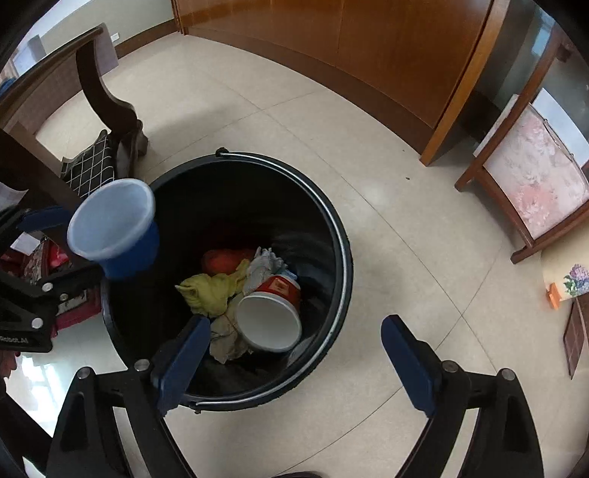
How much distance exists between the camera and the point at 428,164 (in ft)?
1.799

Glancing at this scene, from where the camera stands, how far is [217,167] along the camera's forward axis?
228 mm

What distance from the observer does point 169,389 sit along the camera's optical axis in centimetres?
6.1

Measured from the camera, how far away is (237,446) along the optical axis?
283 millimetres

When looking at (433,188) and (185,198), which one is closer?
(185,198)

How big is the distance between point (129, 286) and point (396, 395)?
0.452 m

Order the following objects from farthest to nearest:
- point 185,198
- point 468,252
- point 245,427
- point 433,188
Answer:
point 433,188 → point 468,252 → point 245,427 → point 185,198

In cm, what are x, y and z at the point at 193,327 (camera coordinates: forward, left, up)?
(9.2, 4.6, -3.9)

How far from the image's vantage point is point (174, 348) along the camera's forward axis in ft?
0.250

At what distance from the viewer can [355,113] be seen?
63.4 centimetres

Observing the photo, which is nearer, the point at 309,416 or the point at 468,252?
the point at 309,416

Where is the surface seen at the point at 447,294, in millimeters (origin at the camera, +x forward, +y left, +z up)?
(404, -325, -113)

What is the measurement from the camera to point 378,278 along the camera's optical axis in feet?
1.374

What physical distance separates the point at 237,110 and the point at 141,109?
0.485 m

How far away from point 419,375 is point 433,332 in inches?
16.05

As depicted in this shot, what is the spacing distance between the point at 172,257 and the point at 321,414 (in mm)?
350

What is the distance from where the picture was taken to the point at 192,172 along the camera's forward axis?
0.226 metres

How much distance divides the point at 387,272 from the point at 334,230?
281 millimetres

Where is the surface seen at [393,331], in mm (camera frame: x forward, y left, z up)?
(92, -45, -41)

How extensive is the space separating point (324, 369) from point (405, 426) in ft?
0.695

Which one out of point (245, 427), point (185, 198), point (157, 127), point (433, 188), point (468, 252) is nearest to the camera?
point (185, 198)

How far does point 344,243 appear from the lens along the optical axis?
0.620 ft

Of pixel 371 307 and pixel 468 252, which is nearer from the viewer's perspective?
pixel 371 307
